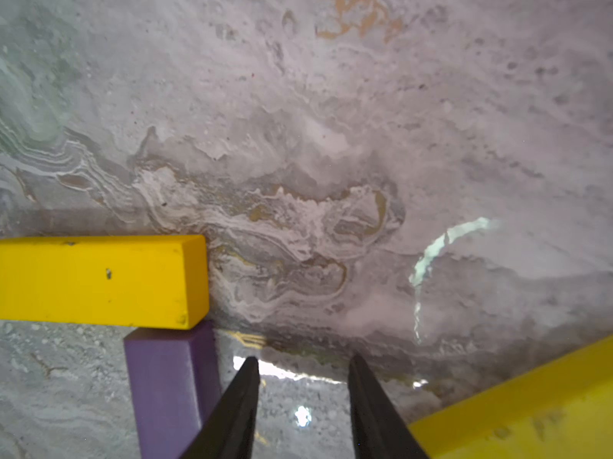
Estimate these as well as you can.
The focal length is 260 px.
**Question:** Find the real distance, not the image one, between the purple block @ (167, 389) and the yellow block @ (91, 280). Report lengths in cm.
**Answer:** about 4.6 cm

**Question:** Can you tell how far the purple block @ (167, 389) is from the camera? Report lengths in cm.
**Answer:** about 9.4 cm

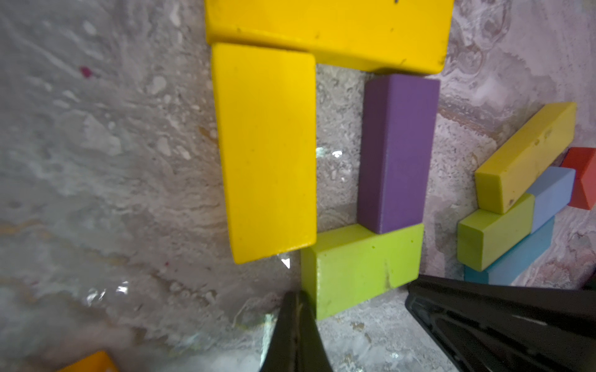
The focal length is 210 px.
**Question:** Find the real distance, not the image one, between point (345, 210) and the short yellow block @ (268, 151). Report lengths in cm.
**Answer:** about 5.2 cm

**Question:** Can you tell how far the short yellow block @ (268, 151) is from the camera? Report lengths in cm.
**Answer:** about 6.4 cm

